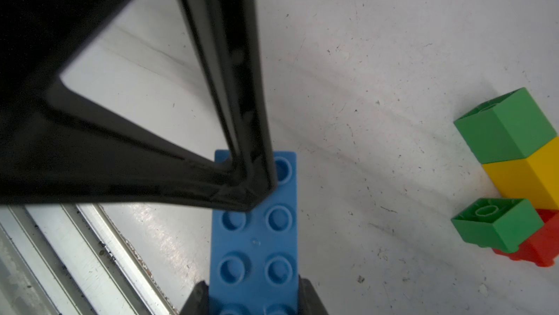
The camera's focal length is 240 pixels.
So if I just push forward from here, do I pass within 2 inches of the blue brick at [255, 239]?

yes

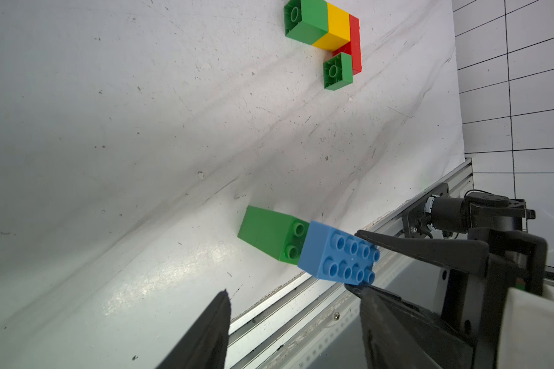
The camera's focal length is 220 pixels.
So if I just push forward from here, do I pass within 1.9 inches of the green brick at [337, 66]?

no

